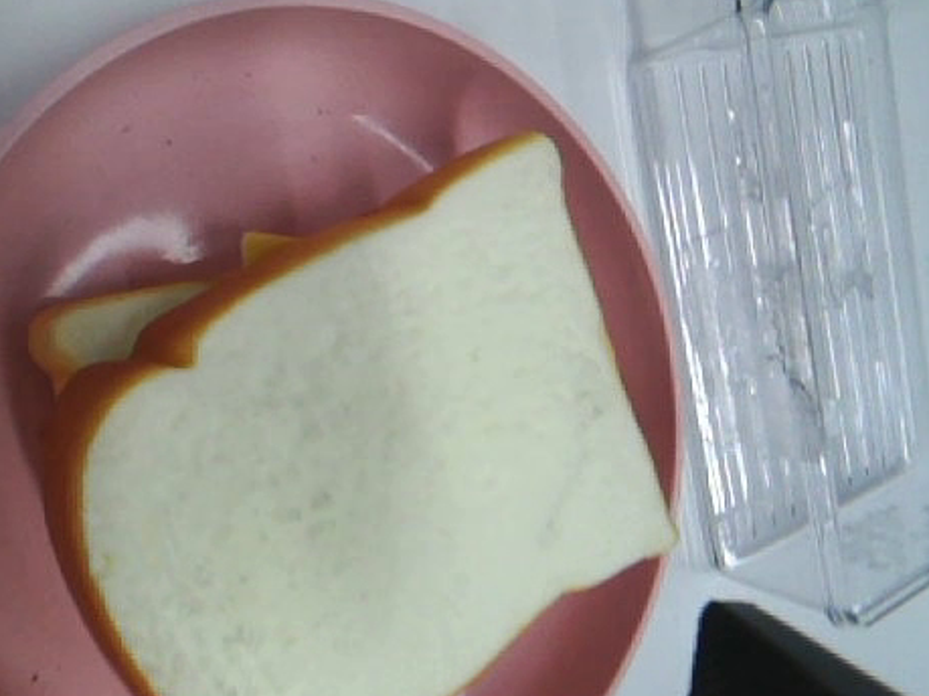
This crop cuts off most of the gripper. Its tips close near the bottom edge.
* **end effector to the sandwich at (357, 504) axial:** 8.0 cm
